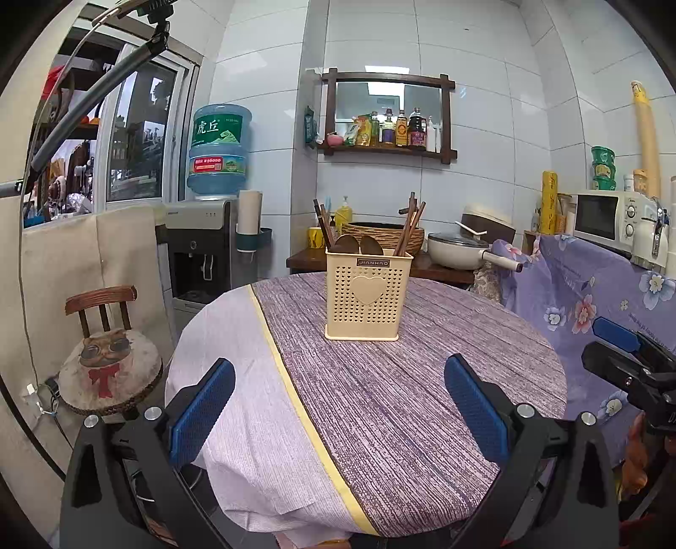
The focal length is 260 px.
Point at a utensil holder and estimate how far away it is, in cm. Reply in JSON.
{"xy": [364, 286], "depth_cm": 42.0}
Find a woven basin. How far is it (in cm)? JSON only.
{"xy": [385, 233], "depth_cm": 101.2}
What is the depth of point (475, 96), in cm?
108.3
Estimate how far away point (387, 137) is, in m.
1.196
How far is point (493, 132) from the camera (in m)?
1.136
